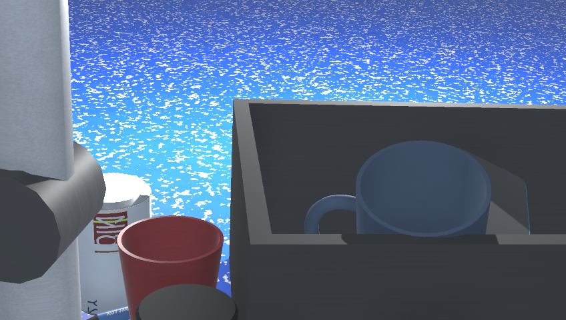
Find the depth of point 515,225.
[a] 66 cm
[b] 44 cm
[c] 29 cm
[a] 66 cm
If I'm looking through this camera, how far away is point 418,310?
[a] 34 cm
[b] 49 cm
[b] 49 cm
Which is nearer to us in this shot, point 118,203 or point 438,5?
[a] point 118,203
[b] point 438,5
[a] point 118,203
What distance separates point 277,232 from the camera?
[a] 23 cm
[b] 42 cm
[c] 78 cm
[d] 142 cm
[c] 78 cm
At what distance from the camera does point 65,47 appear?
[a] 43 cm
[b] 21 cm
[a] 43 cm
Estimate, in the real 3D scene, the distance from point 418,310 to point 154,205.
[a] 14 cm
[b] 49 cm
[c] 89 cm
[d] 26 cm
[b] 49 cm
